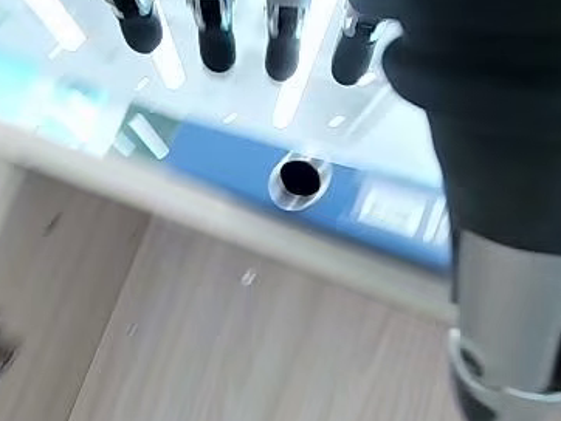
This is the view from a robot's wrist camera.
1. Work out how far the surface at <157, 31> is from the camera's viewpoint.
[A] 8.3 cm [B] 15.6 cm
[B] 15.6 cm
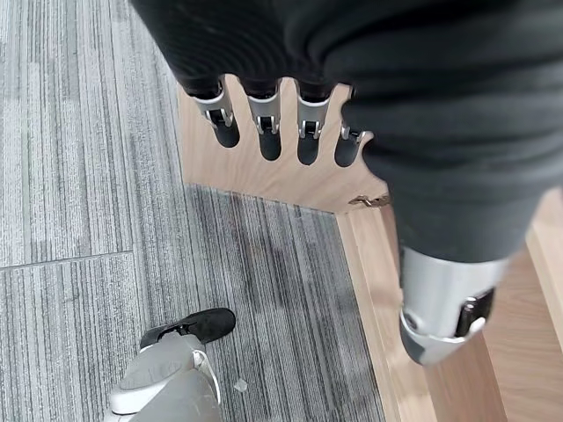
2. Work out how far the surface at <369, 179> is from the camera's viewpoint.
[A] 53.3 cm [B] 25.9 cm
[A] 53.3 cm
